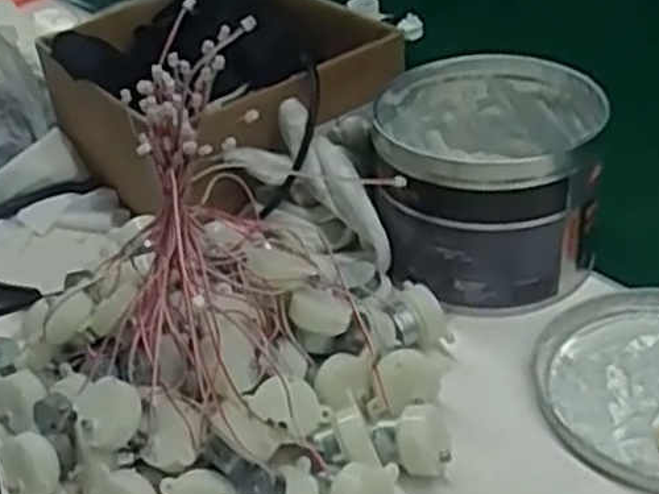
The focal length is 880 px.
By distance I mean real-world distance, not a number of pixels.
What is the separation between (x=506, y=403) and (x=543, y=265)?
0.086m

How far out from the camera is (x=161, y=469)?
15.96 inches

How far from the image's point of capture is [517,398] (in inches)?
18.07

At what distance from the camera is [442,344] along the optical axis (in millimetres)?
490

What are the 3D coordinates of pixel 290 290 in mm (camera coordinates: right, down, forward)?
(-20, 22, 459)

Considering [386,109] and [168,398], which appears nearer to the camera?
[168,398]

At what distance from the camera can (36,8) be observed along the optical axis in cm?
96.1

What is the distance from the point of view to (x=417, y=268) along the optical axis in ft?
1.690

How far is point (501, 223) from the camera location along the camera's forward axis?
19.02 inches

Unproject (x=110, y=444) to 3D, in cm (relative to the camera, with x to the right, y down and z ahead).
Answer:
(-10.0, 9.0, 40.1)

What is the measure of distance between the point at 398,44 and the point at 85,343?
0.921ft

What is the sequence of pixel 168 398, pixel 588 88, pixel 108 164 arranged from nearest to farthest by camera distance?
1. pixel 168 398
2. pixel 588 88
3. pixel 108 164

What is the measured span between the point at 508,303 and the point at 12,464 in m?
0.279

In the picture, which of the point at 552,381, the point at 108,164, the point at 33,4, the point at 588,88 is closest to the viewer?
the point at 552,381

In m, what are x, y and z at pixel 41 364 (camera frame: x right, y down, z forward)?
(-0.156, 0.064, 0.469)

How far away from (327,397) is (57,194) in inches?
11.51

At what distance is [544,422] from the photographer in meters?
0.449

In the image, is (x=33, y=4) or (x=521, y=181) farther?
(x=33, y=4)

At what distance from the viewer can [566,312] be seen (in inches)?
19.79

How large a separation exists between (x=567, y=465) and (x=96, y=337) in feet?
0.778

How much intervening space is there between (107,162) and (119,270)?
0.510ft

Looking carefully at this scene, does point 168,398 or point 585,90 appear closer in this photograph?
point 168,398

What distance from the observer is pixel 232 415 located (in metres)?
0.411
